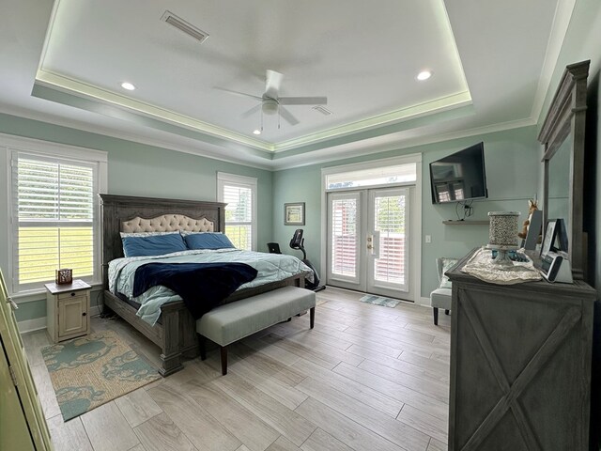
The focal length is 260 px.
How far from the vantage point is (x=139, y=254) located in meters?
3.67

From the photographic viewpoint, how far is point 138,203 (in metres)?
4.18

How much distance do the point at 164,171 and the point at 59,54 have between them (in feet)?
7.16

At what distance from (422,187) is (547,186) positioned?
2080 mm

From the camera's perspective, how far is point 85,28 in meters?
2.18

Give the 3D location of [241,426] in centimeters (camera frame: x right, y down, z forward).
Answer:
(-41, 139, 180)

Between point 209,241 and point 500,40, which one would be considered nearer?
point 500,40

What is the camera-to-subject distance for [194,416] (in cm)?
187

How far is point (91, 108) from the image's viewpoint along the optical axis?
3.21 m

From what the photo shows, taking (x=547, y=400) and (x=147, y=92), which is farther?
(x=147, y=92)

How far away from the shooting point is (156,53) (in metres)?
2.49

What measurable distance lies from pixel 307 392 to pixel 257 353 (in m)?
0.81

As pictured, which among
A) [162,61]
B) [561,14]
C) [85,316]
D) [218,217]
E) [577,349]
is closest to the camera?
[577,349]

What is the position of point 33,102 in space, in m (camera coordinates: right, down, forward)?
(-3.09, -1.42, 3.00)

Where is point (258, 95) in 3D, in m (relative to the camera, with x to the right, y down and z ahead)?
(-0.54, -1.67, 3.34)

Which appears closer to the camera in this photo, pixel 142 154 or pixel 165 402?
pixel 165 402

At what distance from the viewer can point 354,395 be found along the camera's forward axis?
6.94 ft

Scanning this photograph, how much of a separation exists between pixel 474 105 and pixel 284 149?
3.42 m

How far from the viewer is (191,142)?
447cm

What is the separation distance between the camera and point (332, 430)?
5.77 feet

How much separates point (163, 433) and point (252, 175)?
5032 mm

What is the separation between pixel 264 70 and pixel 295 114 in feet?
3.98

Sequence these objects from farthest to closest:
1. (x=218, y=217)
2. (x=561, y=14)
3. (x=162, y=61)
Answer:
(x=218, y=217) → (x=162, y=61) → (x=561, y=14)
